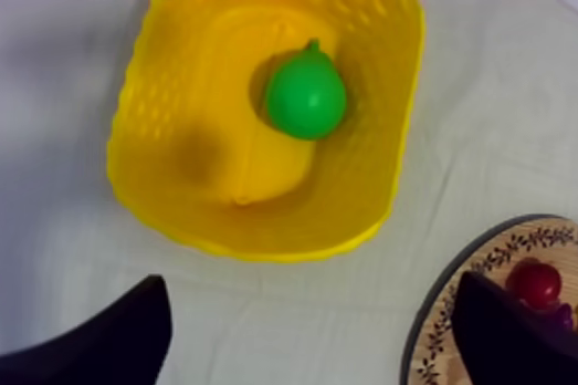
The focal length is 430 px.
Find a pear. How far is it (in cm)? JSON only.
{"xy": [306, 96], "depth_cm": 32.2}
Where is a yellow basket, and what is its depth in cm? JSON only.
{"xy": [157, 145], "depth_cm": 31.8}
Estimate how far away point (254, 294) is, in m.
0.387
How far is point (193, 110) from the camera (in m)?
0.363
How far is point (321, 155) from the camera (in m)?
0.385
